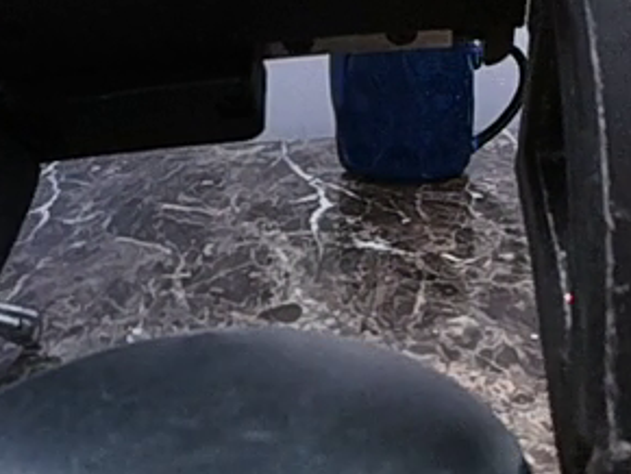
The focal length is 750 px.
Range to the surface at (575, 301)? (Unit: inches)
About 3.0 inches
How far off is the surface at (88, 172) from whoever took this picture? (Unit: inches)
About 19.9 inches
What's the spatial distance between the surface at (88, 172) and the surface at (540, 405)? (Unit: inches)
About 14.9 inches
